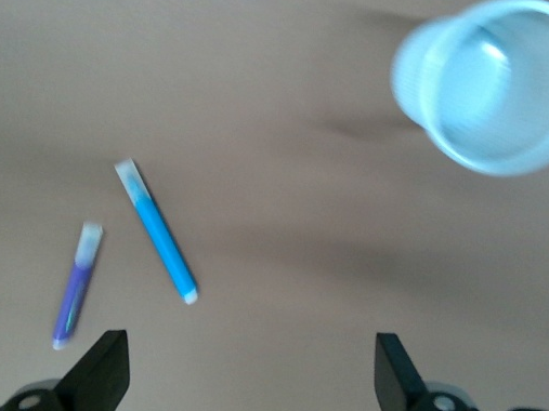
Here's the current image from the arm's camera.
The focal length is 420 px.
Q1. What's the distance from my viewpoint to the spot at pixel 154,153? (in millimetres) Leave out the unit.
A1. 331

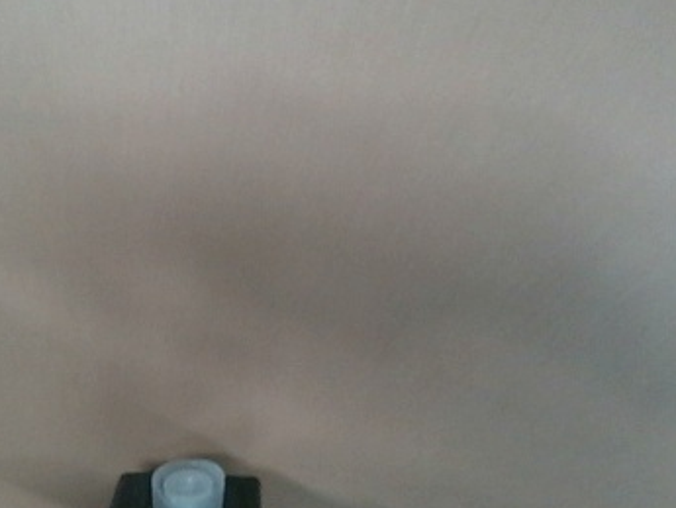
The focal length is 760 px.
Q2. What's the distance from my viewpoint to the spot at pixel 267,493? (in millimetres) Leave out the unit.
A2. 162

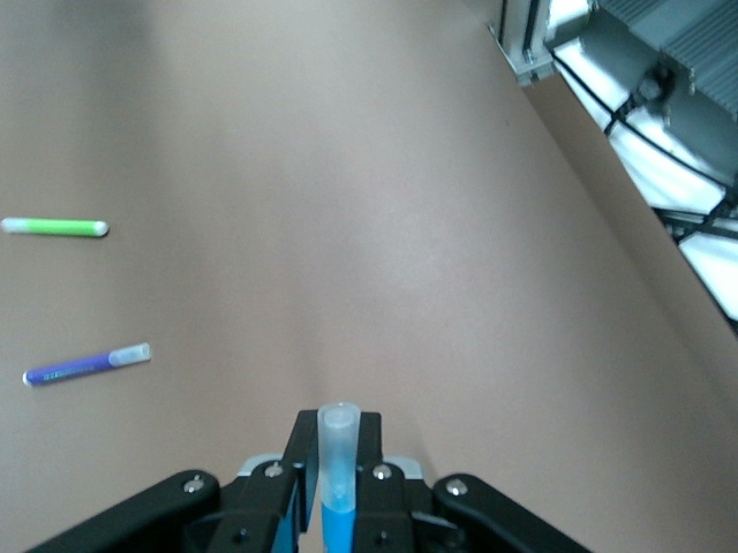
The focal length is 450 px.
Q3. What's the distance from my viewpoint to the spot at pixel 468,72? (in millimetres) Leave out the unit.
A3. 477

